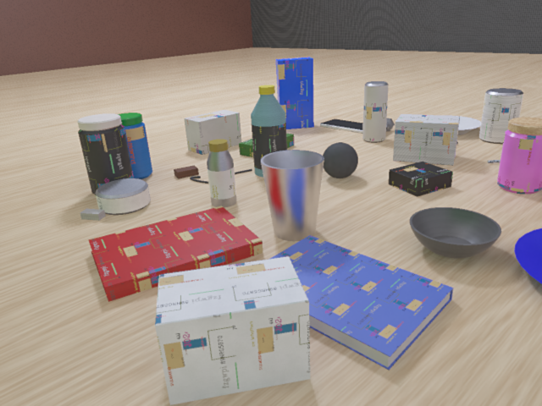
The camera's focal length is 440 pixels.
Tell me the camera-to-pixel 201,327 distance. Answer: Close to 32.8 centimeters.
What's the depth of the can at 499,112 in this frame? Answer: Somewhere near 93.1 centimeters.
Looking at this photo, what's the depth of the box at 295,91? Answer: 113.7 centimeters, roughly.
